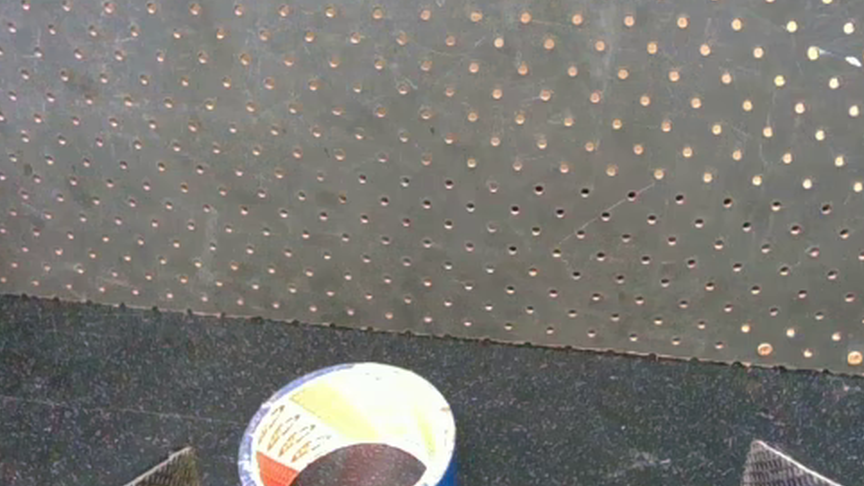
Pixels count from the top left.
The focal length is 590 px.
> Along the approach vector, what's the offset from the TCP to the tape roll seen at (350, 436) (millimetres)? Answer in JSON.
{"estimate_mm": 146}
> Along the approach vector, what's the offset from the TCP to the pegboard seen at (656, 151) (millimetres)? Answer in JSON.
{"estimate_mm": 236}
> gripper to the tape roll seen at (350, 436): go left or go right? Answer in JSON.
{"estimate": "left"}
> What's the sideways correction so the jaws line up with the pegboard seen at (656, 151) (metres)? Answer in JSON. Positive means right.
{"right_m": 0.094}
